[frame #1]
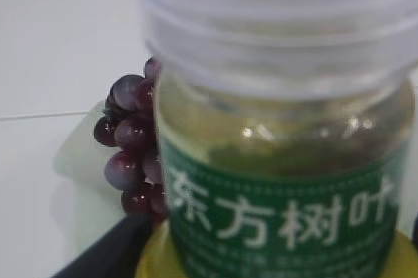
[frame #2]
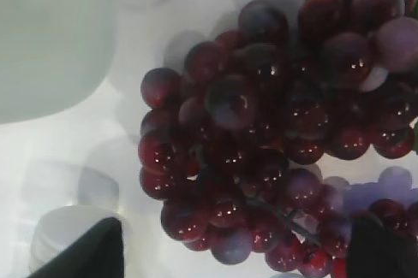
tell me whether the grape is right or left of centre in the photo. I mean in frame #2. Right
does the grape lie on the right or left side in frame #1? Left
